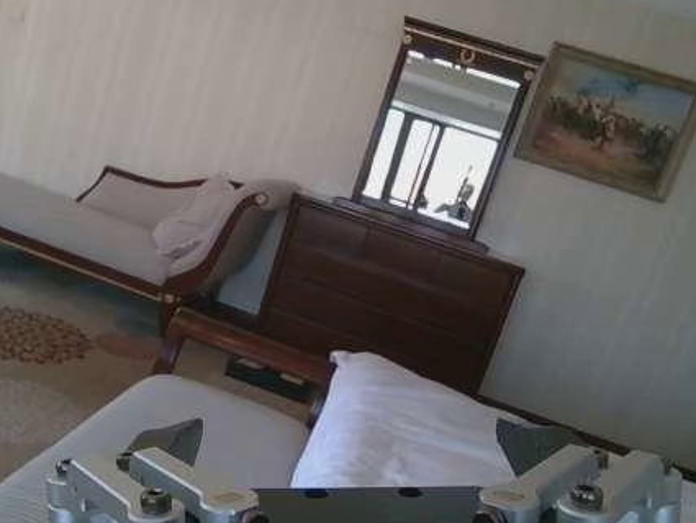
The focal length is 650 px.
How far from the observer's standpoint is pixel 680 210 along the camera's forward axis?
3.411 m

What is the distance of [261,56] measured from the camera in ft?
11.637

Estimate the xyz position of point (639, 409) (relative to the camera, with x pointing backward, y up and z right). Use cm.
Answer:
(-354.4, -80.2, 157.8)

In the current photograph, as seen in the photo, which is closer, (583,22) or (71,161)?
(583,22)

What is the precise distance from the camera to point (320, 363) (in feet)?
5.564

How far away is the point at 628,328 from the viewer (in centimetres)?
350.5

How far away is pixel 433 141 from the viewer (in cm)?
347.7

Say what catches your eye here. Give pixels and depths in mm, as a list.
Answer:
- dresser (385,284): 3150 mm

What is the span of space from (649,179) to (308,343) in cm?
194.2

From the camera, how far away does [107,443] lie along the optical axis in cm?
121.8

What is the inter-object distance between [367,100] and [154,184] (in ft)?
4.169

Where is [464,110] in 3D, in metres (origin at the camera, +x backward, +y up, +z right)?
(-3.439, 0.788, 0.604)

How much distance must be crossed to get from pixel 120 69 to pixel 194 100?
0.469 metres

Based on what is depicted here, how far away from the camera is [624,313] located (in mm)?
3499

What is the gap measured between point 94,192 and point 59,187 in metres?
0.291

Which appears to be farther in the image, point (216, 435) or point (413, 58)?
point (413, 58)

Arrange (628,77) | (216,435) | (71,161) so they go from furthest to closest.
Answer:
1. (71,161)
2. (628,77)
3. (216,435)

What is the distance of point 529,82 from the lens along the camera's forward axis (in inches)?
133.31
